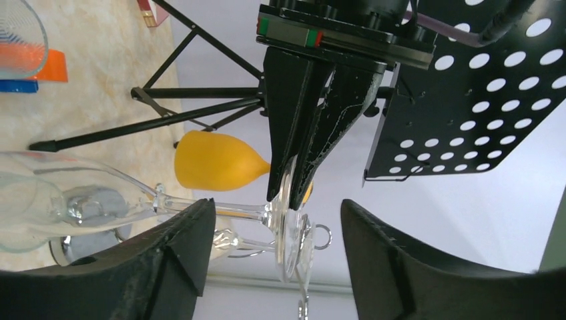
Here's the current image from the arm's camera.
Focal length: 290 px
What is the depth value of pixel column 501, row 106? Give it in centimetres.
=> Approximately 43.4 cm
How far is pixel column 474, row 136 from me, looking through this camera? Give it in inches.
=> Approximately 19.3 in
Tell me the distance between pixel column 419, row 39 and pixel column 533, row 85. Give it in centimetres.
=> Approximately 40.6 cm
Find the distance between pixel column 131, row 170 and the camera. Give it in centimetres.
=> Approximately 54.0 cm
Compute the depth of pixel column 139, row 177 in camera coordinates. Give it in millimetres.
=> Approximately 565 mm
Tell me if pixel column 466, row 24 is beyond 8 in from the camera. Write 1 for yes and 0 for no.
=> 1
